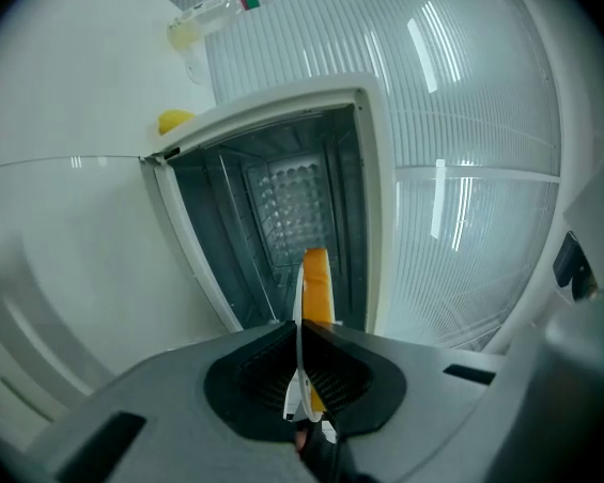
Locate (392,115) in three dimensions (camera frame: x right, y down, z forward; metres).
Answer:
(0.217, -0.294, 0.297)

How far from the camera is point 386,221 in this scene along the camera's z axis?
0.508 feet

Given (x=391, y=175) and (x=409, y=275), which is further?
(x=409, y=275)

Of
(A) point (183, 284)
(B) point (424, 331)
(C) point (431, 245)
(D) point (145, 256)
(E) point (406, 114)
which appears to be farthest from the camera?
(B) point (424, 331)

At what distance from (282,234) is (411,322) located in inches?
27.56

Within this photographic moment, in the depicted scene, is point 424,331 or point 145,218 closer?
point 145,218

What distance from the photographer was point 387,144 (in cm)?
11.9

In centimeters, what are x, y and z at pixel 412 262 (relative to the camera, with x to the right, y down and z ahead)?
(36.3, 6.8, 47.7)

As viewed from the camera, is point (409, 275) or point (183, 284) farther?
point (409, 275)

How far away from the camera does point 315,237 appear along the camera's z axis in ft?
1.27

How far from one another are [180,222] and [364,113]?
218 millimetres

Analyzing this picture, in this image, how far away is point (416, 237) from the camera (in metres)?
0.44

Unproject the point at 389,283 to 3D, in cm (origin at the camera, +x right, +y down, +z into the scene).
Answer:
(11.2, 5.4, 19.0)

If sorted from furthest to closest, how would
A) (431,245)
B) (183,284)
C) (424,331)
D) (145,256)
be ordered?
(424,331)
(431,245)
(183,284)
(145,256)

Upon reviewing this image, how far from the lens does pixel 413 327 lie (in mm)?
634

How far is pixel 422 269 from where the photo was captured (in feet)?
1.60

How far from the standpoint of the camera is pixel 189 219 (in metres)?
0.17

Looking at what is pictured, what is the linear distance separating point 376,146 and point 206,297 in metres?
0.27

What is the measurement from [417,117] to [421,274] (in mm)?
484

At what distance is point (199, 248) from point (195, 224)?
30 mm

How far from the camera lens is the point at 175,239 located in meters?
0.16

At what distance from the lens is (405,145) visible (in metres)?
0.33

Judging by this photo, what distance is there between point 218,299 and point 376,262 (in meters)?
0.21
